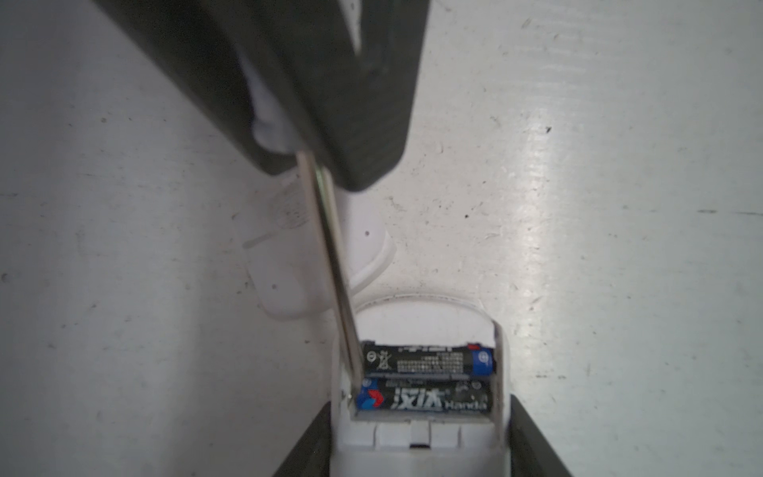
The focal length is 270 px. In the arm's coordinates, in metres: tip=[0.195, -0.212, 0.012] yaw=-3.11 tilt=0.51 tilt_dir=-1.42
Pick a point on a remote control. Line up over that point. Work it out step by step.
Remote control: pixel (416, 448)
Where the gripper would land: (404, 412)
Gap right in the image ≈ 0.004 m
Gap up in the image ≈ -0.001 m
Image right, in the arm's axes = (cos(yaw), sin(yaw)) = (cos(-3.11), sin(-3.11)) = (-1.000, -0.032)
Image up, in the arm's axes = (-sin(yaw), cos(yaw)) = (0.032, -1.000)
Move = gap right × image right + gap up × image up = 0.004 × (-1.000, -0.032) + (-0.001) × (0.032, -1.000) = (-0.004, 0.001) m
Target = tip + move = (0.195, -0.212) + (-0.004, 0.001) = (0.191, -0.211) m
Distance to move = √((-0.004)² + 0.001²) = 0.004 m
Lined up to begin with (within 0.02 m)? 0.004 < 0.02, so yes
